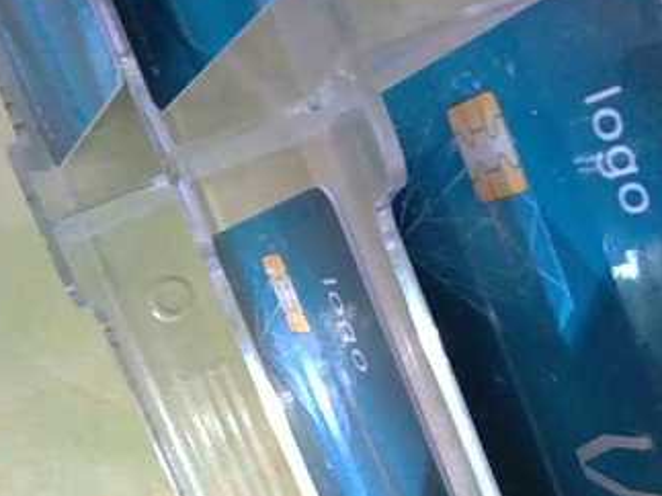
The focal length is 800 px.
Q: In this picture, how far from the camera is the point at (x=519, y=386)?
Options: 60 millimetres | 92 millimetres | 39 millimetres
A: 92 millimetres
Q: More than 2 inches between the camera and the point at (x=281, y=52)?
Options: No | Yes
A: Yes
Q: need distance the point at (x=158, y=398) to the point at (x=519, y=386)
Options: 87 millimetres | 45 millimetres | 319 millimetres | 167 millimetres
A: 87 millimetres
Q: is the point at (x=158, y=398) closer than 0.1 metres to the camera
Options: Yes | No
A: No
